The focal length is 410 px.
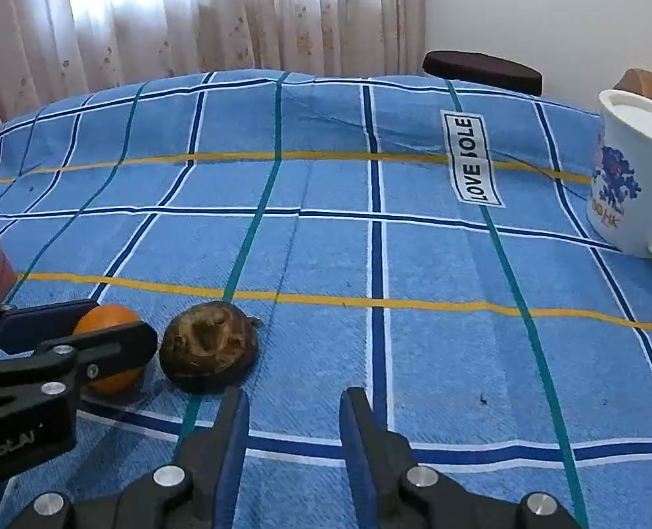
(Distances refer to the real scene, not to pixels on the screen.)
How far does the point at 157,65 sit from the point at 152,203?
107.4 cm

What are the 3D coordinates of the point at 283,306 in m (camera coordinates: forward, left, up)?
(0.195, 0.021, -0.021)

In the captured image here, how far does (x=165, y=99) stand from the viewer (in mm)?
350

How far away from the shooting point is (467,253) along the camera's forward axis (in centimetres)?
22.6

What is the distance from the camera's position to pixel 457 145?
30.0cm

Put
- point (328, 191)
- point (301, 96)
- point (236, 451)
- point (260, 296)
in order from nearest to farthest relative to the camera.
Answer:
point (236, 451) < point (260, 296) < point (328, 191) < point (301, 96)

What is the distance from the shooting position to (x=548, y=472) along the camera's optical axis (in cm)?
11.9

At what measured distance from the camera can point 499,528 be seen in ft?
0.203

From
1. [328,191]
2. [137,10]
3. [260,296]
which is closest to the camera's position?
[260,296]

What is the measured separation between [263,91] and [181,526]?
33.9 centimetres

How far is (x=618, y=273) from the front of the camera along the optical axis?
8.47 inches

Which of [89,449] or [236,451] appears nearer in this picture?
[236,451]

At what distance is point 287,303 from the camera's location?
0.646 feet

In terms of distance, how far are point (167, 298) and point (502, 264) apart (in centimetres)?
18.7

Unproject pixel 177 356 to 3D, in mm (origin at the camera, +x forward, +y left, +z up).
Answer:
(151, 59, -37)

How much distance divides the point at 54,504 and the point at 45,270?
0.222 metres

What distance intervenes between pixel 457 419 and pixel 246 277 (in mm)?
129

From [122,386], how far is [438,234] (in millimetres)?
192

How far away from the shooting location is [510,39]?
1.867 metres

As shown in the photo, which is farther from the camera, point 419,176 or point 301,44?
point 301,44

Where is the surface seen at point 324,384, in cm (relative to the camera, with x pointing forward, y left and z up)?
(15.8, 0.0, -4.9)

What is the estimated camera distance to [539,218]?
10.26 inches

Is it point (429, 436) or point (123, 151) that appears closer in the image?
point (429, 436)
